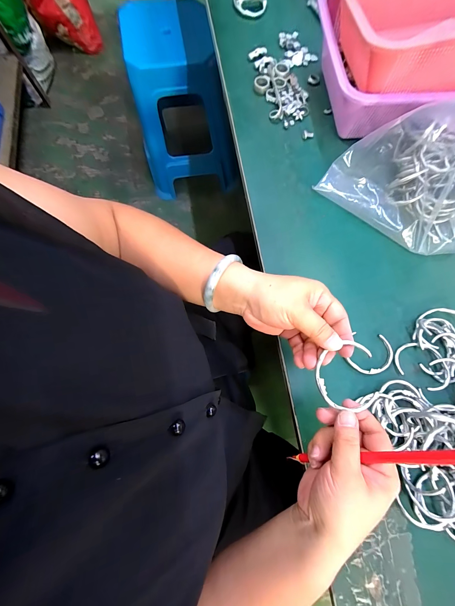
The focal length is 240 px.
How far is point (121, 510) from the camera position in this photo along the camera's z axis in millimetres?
131

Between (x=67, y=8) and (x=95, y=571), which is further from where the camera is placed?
(x=67, y=8)

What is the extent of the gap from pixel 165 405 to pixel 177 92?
1095mm

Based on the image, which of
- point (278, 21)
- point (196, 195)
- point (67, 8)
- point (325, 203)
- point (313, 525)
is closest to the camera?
point (313, 525)

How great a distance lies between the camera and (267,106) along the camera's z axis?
1.463 feet

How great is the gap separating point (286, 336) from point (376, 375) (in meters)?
0.143

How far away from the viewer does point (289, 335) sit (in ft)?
0.851

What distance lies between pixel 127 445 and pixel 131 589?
0.077 metres

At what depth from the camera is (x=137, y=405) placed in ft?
0.505

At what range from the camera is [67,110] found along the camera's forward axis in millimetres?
1465

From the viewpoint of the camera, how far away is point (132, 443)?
0.476ft

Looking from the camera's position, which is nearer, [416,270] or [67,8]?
[416,270]

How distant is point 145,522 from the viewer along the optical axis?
0.447 ft

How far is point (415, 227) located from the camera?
1.089 ft

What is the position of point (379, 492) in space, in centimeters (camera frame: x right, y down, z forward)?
(12.1, 15.1, 15.8)

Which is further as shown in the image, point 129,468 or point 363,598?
point 363,598

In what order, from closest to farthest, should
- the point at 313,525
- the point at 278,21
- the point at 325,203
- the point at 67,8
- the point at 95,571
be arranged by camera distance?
1. the point at 95,571
2. the point at 313,525
3. the point at 325,203
4. the point at 278,21
5. the point at 67,8

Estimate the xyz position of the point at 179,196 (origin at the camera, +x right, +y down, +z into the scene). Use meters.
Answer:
(-0.220, -0.499, 1.289)

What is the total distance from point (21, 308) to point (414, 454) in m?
0.270

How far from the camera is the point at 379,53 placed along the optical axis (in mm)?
301

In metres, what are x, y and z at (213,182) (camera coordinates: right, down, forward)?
(-0.048, -0.534, 1.193)

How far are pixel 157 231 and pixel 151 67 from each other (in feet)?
2.867

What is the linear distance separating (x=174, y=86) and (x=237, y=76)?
1.937 ft
